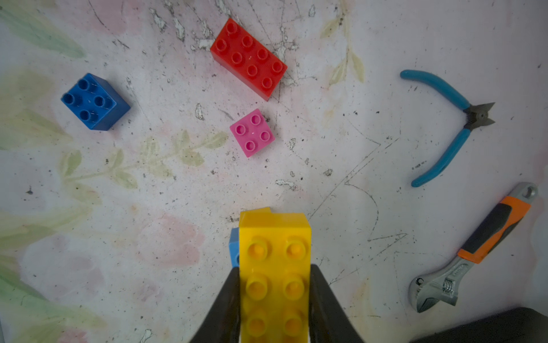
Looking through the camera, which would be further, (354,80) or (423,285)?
(423,285)

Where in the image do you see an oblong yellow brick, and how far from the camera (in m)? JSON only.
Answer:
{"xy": [274, 252], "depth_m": 0.084}

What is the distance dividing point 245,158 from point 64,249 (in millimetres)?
198

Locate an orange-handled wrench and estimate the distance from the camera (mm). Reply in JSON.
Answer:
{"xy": [474, 249], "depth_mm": 229}

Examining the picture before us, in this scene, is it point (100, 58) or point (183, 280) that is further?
point (183, 280)

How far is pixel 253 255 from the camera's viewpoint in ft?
0.27

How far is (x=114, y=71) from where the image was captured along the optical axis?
6.96 inches

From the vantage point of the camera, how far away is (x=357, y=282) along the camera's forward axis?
231 millimetres

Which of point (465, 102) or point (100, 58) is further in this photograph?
point (465, 102)

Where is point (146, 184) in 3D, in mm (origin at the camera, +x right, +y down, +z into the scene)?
(-124, 16, 191)

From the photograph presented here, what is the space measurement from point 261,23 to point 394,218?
0.805 ft

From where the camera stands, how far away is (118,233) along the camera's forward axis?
193mm

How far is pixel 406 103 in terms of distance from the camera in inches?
8.36

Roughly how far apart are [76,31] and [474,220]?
46.7 centimetres

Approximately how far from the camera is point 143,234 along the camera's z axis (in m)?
0.20

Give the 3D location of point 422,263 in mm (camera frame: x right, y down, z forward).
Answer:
(187, 111, 238)

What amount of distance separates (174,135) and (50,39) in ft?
0.41

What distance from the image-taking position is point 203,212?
200 millimetres

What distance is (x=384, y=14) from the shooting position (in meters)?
0.20
